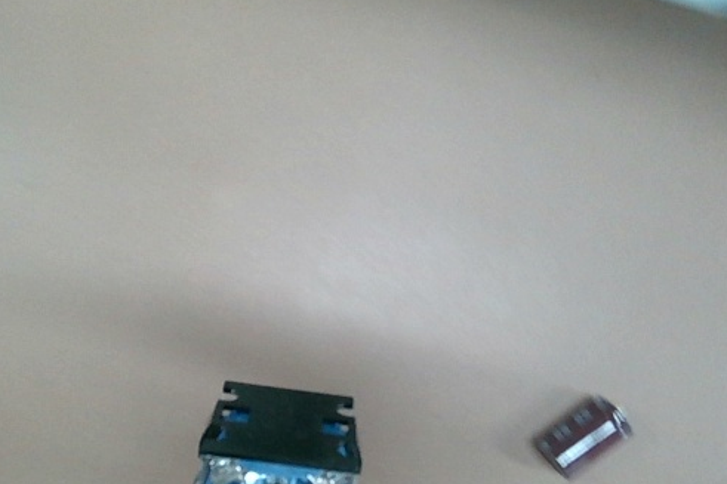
### If the gripper always grabs whichever remaining object is closest to the camera, would it grab the dark red cylinder at <582, 437> later than the yellow button at <276, 481>?
yes

### If the yellow button at <276, 481> and the dark red cylinder at <582, 437> swapped places, which way would the dark red cylinder at <582, 437> have to move across the image, right or left?
left

### In a camera coordinate system whose z axis points into the scene, would the dark red cylinder at <582, 437> sit at a higher z than the yellow button at <276, 481>?
yes

### From the camera's view, which side of the yellow button at <276, 481> faces away from the dark red cylinder at <582, 437>, right or left, so a sideways reach there won't hit the dark red cylinder at <582, 437>?
left

